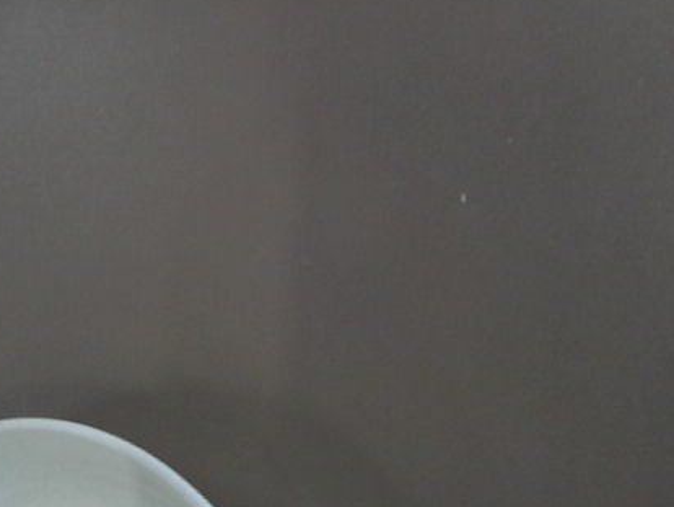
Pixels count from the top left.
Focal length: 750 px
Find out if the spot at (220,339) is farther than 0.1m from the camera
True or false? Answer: true
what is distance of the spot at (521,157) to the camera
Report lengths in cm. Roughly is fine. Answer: 21
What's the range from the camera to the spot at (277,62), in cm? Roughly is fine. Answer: 25
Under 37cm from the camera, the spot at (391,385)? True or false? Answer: true
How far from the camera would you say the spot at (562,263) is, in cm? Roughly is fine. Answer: 20
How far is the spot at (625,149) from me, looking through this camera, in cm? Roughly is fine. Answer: 20
